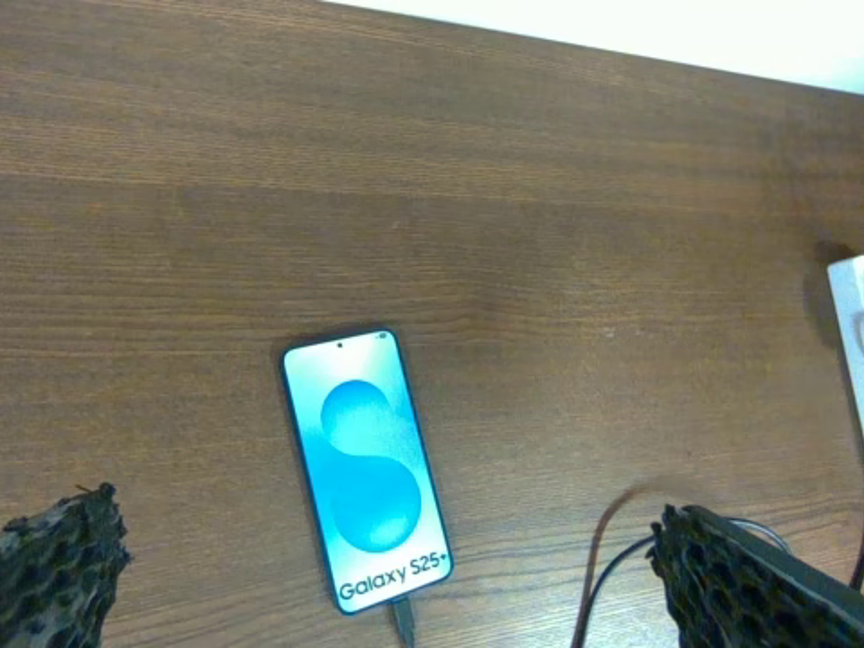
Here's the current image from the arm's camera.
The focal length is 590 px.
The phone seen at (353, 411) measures 7.2 cm across.
